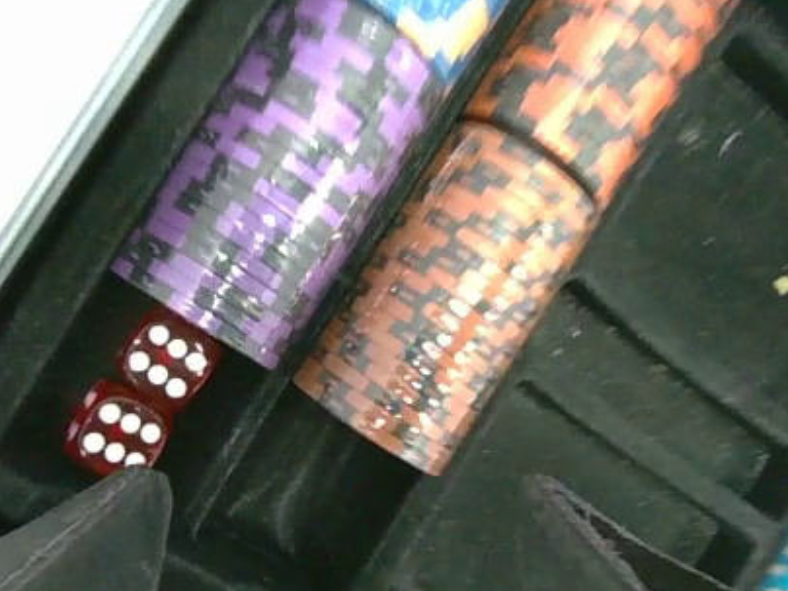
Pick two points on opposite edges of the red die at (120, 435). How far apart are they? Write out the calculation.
True size ≈ 1.9 cm
Opposite edges: (76, 412), (159, 456)
Size in pixels = sqrt((159 - 76)^2 + (456 - 412)^2) = 94 px
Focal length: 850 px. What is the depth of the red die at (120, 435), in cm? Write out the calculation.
Distance = focal length * true size / size in pixels = 850 * 1.9 / 94 = 17.2 cm
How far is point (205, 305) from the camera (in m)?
0.157
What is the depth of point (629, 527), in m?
0.243
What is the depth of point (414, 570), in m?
0.224
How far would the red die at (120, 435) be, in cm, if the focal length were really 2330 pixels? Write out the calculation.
Distance = focal length * true size / size in pixels = 2330 * 1.9 / 94 = 47.1 cm
